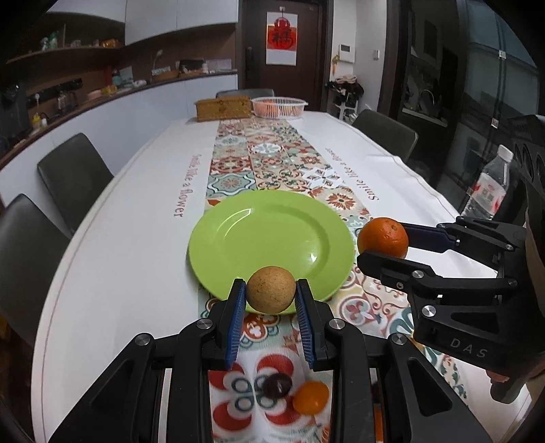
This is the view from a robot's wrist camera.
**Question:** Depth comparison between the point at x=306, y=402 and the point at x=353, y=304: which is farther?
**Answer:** The point at x=353, y=304.

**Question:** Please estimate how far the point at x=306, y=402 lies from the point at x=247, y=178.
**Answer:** ~0.398 m.

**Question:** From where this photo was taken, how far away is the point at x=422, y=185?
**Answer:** ~0.460 m.

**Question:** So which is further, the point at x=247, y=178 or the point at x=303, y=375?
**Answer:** The point at x=247, y=178.

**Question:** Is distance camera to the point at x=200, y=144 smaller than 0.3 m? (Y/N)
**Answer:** N.

